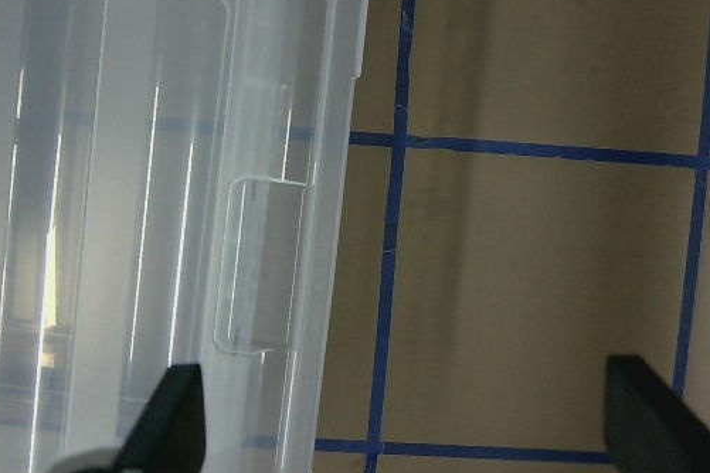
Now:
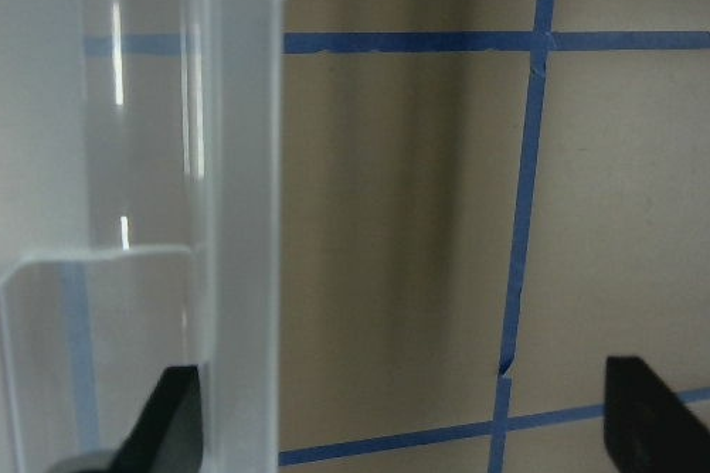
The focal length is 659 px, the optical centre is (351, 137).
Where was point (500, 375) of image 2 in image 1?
hidden
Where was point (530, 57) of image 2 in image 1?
[695, 173]
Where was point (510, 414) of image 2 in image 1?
hidden
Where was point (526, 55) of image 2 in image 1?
[692, 171]
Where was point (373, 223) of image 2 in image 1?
[581, 278]
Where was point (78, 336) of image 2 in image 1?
[381, 331]
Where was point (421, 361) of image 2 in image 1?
hidden
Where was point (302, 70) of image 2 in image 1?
[543, 168]
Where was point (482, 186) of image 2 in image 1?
[660, 261]
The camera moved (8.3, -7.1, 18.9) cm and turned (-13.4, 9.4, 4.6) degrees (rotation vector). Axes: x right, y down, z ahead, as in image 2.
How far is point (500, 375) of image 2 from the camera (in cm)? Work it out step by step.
In image 1: hidden, so can't triangulate
Depth by eye ≈ 40.0 cm
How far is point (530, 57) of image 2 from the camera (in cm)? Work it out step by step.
In image 1: (695, 173)
Lens distortion: small
Corrected for the turn = (695, 173) rotated by (13.4, -9.4, -4.6) degrees = (568, -2)
Parallax in y = -2 - 57 = -59 px
Pixels from centre = -2 - 137 = -139 px
Depth = (focal length × move down - pixels from centre × move ahead) / parallax = (659 × (-7.1) - (-139) × 18.9) / (-59) = (-4678.9 - (-2627.1)) / (-59) = -2051.8 / (-59) = 34.8 cm
